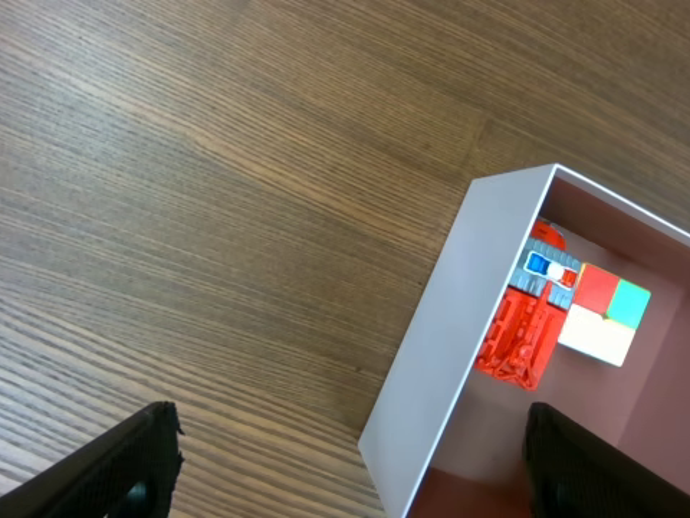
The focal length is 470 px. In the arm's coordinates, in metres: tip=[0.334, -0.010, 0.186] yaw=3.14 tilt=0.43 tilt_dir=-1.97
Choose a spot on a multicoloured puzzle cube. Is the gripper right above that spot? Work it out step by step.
Multicoloured puzzle cube: at (610, 301)
Where the gripper would land: (296, 295)
Error right in the picture ≈ 0.179 m
Error up in the picture ≈ 0.000 m
Picture right, in the arm's axes = (cos(yaw), sin(yaw)) = (cos(3.14), sin(3.14)) = (-1.000, 0.002)
Picture up, in the arm's axes = (-sin(yaw), cos(yaw)) = (-0.002, -1.000)
Move = error right × picture right + error up × picture up = 0.179 × (-1.000, 0.002) + 0.000 × (-0.002, -1.000) = (-0.179, 0.000) m
Target = tip + move = (0.334, -0.010) + (-0.179, 0.000) = (0.155, -0.010) m
Distance to move = √((-0.179)² + 0.000²) = 0.179 m
Lined up (within 0.02 m)? 0.179 ≥ 0.02, so no
